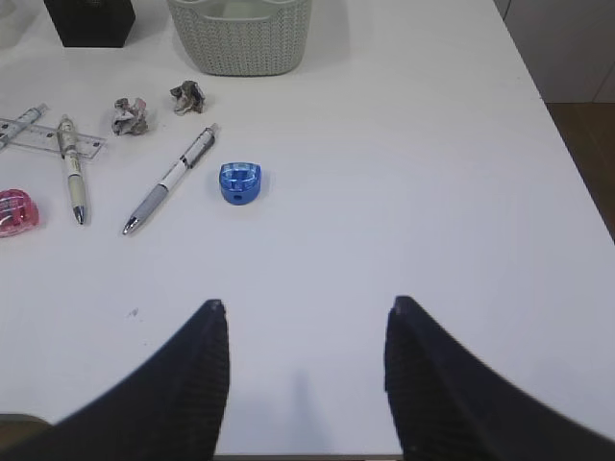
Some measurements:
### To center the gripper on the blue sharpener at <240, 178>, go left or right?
left

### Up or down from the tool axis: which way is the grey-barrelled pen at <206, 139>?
down

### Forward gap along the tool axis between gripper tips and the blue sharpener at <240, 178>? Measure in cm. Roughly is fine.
about 30 centimetres

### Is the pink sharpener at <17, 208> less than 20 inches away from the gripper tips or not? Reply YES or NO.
YES

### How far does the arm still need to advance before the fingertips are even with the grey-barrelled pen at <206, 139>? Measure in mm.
about 356 millimetres

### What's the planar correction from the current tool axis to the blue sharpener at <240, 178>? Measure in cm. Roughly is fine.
left 5 centimetres; down 8 centimetres

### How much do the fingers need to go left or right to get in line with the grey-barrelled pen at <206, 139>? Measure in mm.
left 90 millimetres

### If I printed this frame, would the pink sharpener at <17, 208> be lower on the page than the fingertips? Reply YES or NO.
NO

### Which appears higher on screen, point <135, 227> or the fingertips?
point <135, 227>

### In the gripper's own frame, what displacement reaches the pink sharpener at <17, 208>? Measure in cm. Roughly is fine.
left 24 centimetres; down 9 centimetres; forward 27 centimetres

